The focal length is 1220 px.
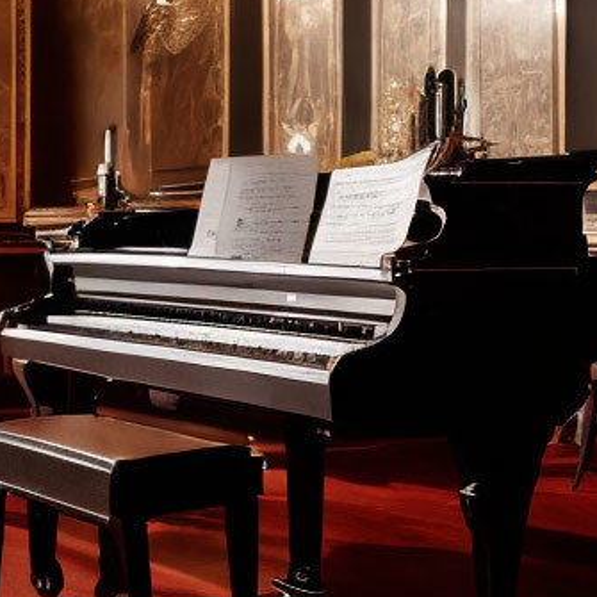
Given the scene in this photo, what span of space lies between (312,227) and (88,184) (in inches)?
163

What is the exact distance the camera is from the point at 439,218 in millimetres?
2811

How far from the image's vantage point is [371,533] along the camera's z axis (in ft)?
14.1

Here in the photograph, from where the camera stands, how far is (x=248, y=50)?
24.3 ft

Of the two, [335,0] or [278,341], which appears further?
[335,0]

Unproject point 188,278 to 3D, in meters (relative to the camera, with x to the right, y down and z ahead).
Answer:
(-0.30, -0.06, 3.37)

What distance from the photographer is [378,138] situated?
6628 millimetres

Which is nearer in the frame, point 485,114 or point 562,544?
point 562,544

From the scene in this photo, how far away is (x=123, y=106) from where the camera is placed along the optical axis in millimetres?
7609

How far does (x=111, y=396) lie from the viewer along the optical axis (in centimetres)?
733

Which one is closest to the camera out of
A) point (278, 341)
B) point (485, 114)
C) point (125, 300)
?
point (278, 341)

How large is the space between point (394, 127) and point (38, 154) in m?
2.18

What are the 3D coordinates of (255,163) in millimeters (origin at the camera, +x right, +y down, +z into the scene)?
(-120, -381, 3415)

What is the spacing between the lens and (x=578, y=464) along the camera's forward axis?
542cm

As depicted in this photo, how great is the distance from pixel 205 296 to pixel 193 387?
36 centimetres

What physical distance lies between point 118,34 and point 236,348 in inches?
200

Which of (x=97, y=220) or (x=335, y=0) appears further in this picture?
(x=335, y=0)

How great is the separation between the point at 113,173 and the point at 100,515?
211 centimetres

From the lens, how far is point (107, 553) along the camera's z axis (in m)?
3.48

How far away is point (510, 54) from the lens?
6038mm

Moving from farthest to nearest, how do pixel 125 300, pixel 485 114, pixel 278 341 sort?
pixel 485 114
pixel 125 300
pixel 278 341

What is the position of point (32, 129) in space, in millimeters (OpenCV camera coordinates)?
(-1568, -998, 7118)

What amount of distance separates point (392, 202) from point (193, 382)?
690mm
